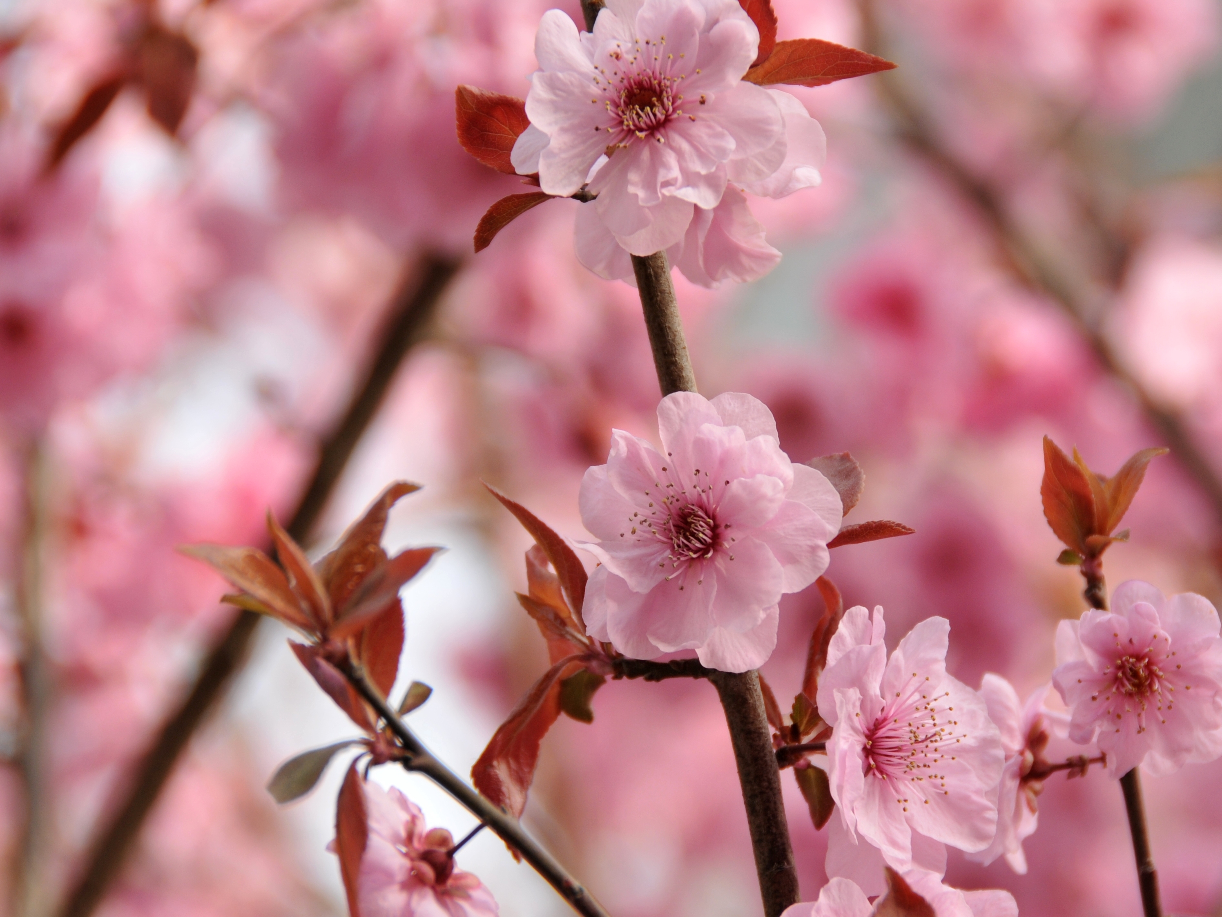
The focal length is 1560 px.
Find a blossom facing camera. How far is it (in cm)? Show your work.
Location: (664, 130)
Edge pixels: (555, 10), (762, 273)
Size in pixels = sqrt((762 - 555)^2 + (273 - 10)^2) = 335 px
Real size: about 4.0 cm
Depth = focal length * real size / size in pixels = 1560 * 4.0 / 335 = 18.6 cm
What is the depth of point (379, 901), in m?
0.179
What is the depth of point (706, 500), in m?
0.185
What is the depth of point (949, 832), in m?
0.188
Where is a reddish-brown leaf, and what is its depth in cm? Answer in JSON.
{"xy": [352, 846], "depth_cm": 17.5}
